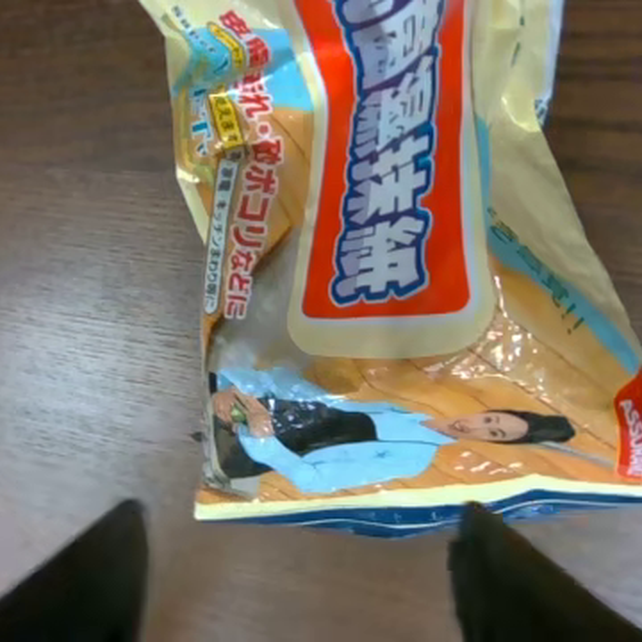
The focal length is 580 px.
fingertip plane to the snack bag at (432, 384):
0.024 m.
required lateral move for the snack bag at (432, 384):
Right.
